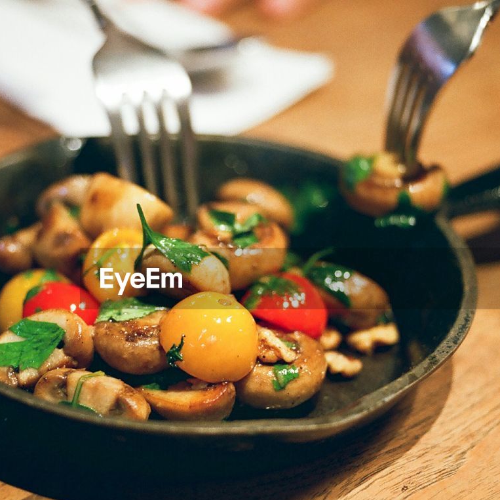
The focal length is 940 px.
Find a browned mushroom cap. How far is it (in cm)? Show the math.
Location: (94, 392)
Endpoints: (40, 379), (149, 407)
Size in pixels = √((149 − 40)² + (407 − 379)²) = 113 px
Real size ≈ 3.1 cm
Distance from the camera = focal length × real size ÷ size in pixels = 940 × 3.1 ÷ 113 = 25.8 cm
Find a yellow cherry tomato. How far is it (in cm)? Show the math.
Location: (211, 337)
Endpoints: (167, 314), (254, 360)
Size in pixels = √((254 − 167)² + (360 − 314)²) = 98 px
Real size ≈ 2.8 cm
Distance from the camera = focal length × real size ÷ size in pixels = 940 × 2.8 ÷ 98 = 26.9 cm
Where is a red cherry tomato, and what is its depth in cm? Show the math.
Location: (287, 304)
Endpoints: (250, 289), (327, 319)
Size in pixels = √((327 − 250)² + (319 − 289)²) = 83 px
Real size ≈ 2.6 cm
Distance from the camera = focal length × real size ÷ size in pixels = 940 × 2.6 ÷ 83 = 29.4 cm
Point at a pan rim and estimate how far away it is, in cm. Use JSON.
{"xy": [196, 428], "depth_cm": 23.0}
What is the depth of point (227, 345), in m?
0.261
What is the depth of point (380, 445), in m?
0.280
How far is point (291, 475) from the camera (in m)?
0.269
